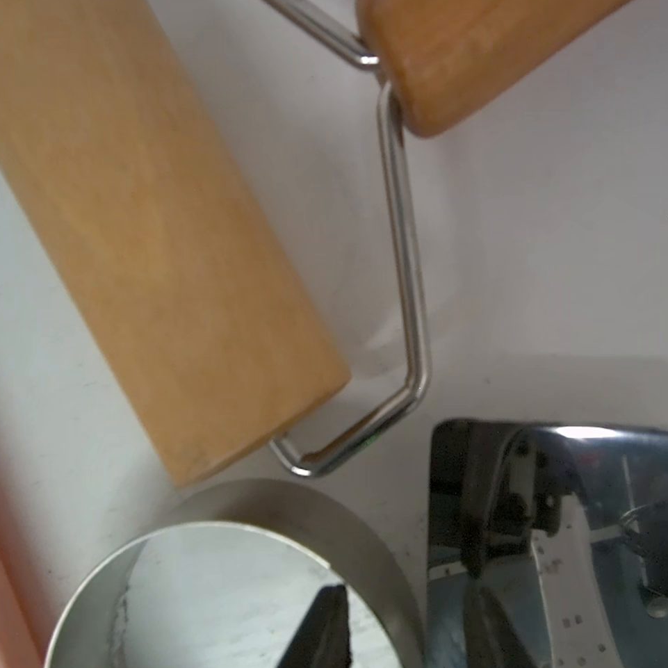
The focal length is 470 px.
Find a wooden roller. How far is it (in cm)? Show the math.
Pixel: (177, 274)
Opposite edges: (36, 232), (217, 132)
Size in pixels = sqrt((217 - 36)^2 + (232 - 132)^2) = 207 px
True size: about 3.8 cm
Distance from the camera = focal length * true size / size in pixels = 470 * 3.8 / 207 = 8.6 cm
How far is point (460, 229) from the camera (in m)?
0.110
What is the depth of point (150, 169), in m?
0.086
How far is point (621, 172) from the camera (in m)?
0.107
